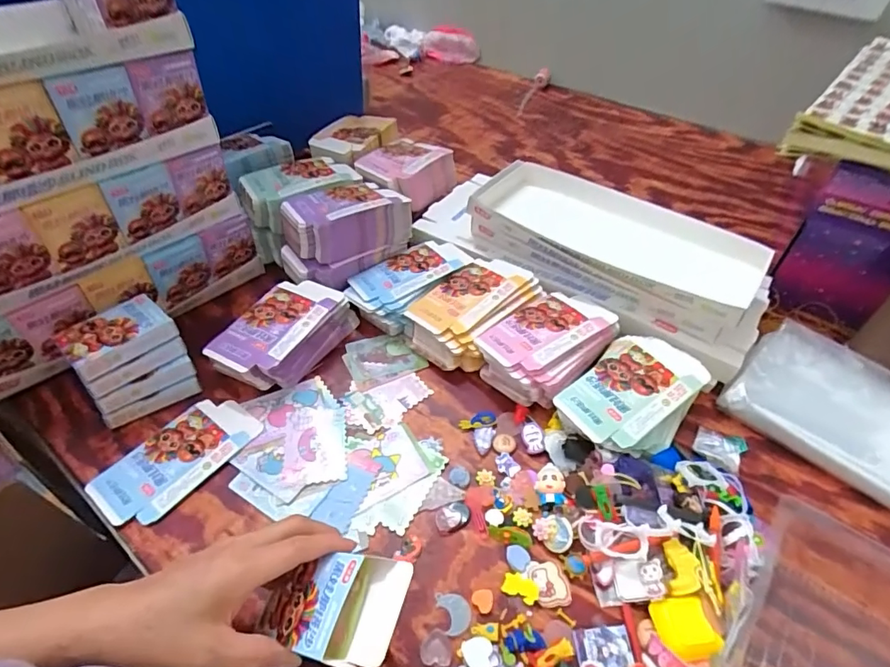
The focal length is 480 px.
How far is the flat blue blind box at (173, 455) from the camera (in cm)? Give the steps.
Endpoints: (103, 515), (245, 410)
True size ≈ 17.7 cm
Size in the image = √((245 − 103)² + (515 − 410)²) = 177 px
Depth = focal length × true size ÷ size in the image = 480 × 17.7 ÷ 177 = 48.0 cm
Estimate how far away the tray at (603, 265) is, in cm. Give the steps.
Endpoints: (477, 189), (756, 336)
True size ≈ 39.7 cm
Size in the image = √((756 − 477)² + (336 − 189)²) = 315 px
Depth = focal length × true size ÷ size in the image = 480 × 39.7 ÷ 315 = 60.5 cm
